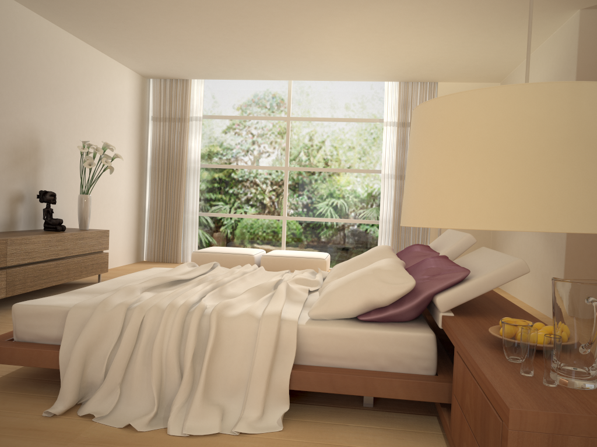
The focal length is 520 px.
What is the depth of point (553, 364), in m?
1.578
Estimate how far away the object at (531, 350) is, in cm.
169.8
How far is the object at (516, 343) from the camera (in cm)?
185.2
